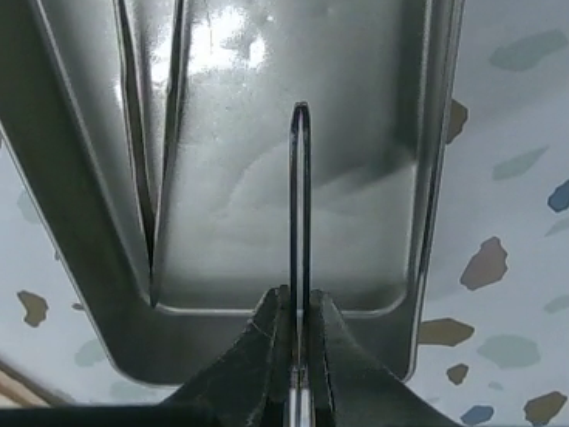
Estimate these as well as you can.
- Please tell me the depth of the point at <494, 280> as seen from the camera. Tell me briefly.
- Estimated at 0.184 m.
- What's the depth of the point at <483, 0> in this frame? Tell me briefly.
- Maybe 0.127 m.
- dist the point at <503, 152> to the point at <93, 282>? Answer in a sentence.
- The distance is about 0.117 m.
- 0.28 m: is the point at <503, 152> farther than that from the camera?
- no
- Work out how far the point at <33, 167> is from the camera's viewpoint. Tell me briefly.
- 0.149 m, roughly.
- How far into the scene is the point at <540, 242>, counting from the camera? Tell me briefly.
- About 0.172 m.
